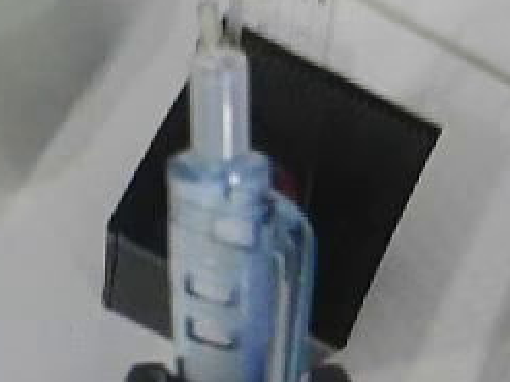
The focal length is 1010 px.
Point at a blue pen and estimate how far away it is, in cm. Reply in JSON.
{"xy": [242, 242], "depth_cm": 10.7}
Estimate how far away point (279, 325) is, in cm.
11.1
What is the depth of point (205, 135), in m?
0.110
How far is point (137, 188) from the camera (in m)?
0.276
